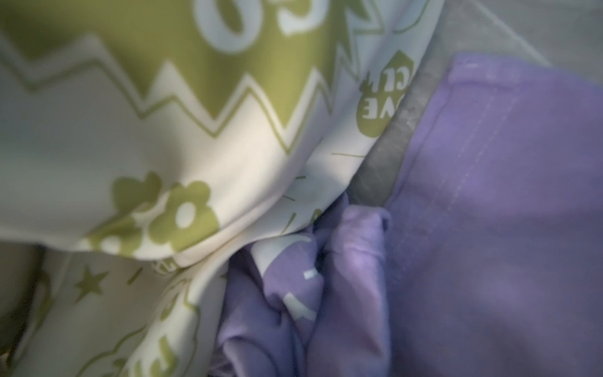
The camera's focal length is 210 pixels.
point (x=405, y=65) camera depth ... 3.7 inches.
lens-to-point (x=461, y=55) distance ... 3.6 inches.
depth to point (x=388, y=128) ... 4.1 inches.
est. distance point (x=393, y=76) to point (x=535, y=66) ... 1.9 inches.
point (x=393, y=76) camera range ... 3.7 inches.
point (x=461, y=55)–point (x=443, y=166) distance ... 1.8 inches.
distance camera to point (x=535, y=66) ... 3.1 inches.
